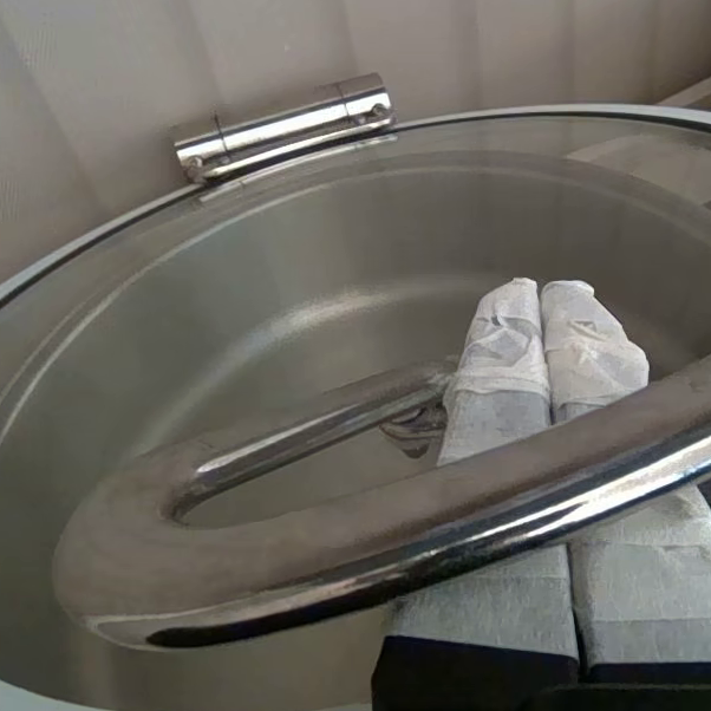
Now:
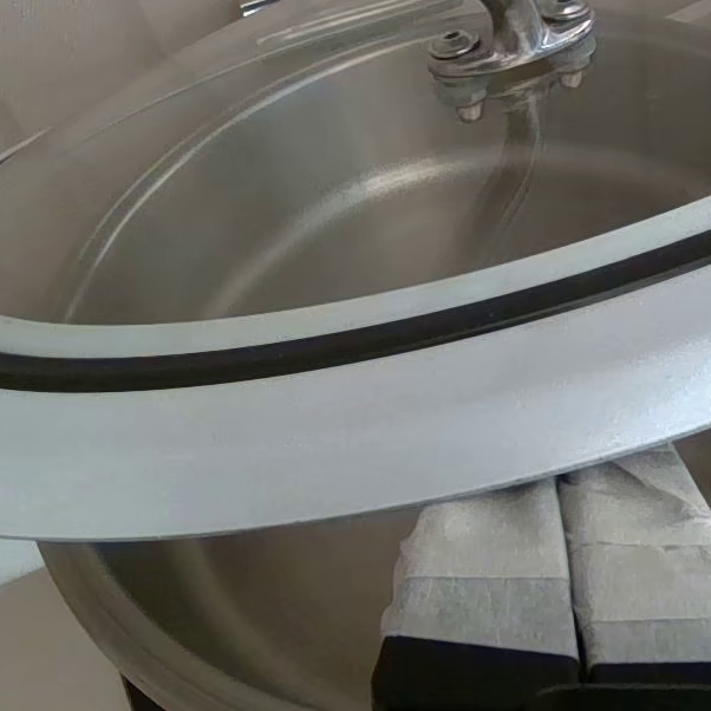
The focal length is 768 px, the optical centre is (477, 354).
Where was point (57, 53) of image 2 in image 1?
out of view
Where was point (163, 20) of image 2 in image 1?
[92, 148]
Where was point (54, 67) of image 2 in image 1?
out of view
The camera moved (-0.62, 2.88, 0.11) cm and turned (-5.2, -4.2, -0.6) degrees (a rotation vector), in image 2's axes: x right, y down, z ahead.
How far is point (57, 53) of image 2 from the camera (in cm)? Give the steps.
In image 1: out of view, so can't triangulate
Estimated depth ≈ 37.6 cm
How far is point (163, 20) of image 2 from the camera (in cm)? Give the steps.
In image 1: (92, 148)
Lens distortion: small
Without the rotation = (92, 148) rotated by (5.2, 4.2, 0.6) degrees = (153, 76)
Shift in y = 76 - 20 = 56 px
Pixels from centre = 76 - 354 = -278 px
Depth = (focal length * move down - pixels from centre * move ahead) / shift = (768 * 2.88 - (-278) * 0.11) / 56 = (2211.84 - (-30.58)) / 56 = 2242.42 / 56 = 40.0 cm
